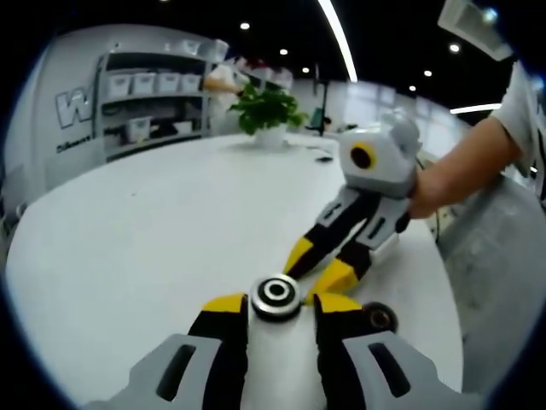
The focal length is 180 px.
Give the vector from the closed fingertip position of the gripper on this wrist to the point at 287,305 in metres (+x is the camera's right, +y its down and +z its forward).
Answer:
(0.003, 0.016, 0.011)

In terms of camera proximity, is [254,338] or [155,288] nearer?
[254,338]

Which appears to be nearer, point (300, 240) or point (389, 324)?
point (389, 324)

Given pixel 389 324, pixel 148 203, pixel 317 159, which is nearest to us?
pixel 389 324

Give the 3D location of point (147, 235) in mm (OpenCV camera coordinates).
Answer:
(-182, 36, 202)

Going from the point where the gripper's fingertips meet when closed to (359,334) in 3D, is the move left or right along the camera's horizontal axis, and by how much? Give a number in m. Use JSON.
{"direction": "right", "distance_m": 0.030}

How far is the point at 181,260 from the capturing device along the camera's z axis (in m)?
0.17

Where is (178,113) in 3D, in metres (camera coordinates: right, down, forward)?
(-1.552, -1.494, 2.212)

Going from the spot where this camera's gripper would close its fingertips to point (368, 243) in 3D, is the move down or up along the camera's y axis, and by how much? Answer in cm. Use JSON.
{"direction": "up", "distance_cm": 3.0}

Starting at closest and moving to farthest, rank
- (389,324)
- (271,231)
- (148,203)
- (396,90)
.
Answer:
(389,324) < (271,231) < (148,203) < (396,90)

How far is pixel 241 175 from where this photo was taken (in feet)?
1.44

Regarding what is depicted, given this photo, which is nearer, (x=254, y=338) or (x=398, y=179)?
(x=254, y=338)

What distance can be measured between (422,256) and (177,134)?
8.302 ft

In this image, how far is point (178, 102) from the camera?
2113mm

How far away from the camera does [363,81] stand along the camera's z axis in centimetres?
379.5

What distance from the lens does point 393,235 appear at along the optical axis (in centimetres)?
13.0

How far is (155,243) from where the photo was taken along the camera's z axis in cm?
19.1

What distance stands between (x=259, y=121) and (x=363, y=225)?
70.1 centimetres

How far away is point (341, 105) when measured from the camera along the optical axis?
4376 millimetres

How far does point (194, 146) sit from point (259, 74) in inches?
122.87

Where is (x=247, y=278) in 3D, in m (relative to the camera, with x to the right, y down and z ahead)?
(-0.031, 0.068, 0.168)

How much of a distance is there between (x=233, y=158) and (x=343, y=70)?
5.50 meters

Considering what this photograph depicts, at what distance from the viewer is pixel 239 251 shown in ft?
0.66

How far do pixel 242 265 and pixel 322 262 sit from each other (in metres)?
0.09

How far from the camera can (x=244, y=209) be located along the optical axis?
0.946 ft

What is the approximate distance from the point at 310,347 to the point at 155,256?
187 mm

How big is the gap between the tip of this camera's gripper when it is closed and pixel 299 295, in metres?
0.03
